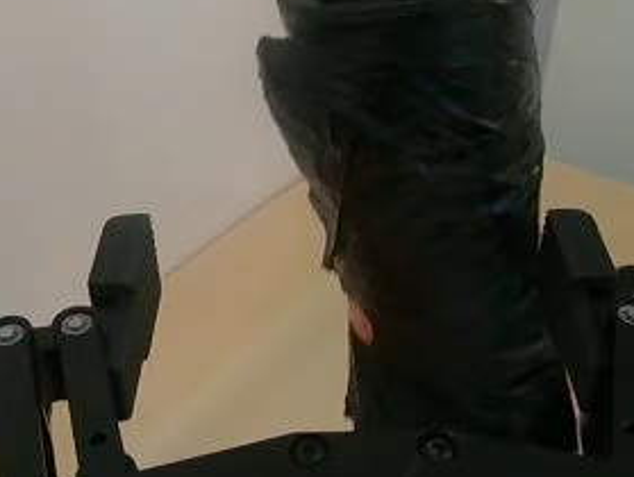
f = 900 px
Pixel (264, 316) — depth? Use mm.

515 millimetres or so.

Where along the depth axis is pixel (23, 391), counting from the camera? Use mm.

144 millimetres or so.

Could you estimate how far pixel (176, 394) is from the camera? Use mm.

About 462 millimetres.

Is pixel (591, 305) out past 330 millimetres from the camera? (Y/N)

N

